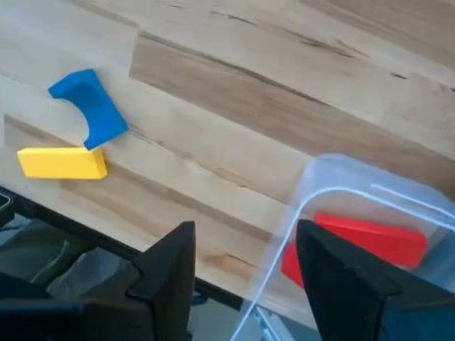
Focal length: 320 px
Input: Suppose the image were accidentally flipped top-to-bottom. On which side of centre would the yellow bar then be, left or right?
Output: left
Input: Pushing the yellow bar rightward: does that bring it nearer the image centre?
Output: yes
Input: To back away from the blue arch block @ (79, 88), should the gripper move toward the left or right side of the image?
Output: right
